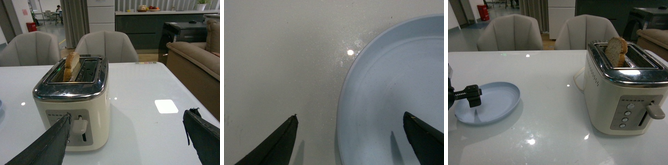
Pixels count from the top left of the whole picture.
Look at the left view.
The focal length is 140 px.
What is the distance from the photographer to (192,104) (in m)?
0.517

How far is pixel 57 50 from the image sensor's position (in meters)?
0.994

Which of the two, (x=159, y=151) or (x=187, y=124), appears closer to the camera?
(x=187, y=124)

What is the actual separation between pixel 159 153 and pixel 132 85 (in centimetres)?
33.7

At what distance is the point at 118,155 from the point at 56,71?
0.266m

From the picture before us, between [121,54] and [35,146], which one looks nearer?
[35,146]

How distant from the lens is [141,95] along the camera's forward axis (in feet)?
1.863

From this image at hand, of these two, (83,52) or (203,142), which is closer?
(203,142)

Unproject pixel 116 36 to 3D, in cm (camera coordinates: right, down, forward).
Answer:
(4.5, -35.3, 102.1)

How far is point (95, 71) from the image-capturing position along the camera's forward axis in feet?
1.115

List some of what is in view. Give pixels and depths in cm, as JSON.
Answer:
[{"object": "toaster", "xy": [74, 103], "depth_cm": 24.9}, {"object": "sofa", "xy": [196, 58], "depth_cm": 119.5}]

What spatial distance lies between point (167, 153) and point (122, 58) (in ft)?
2.518

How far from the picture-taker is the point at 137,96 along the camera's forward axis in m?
0.568

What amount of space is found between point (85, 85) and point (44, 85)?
0.279 ft

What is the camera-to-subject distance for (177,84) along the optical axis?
2.117 ft

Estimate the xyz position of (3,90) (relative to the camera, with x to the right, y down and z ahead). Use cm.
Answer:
(-49.1, 2.8, 62.6)

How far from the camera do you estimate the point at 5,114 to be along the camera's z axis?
0.486 m

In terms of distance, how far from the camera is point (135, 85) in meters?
0.638
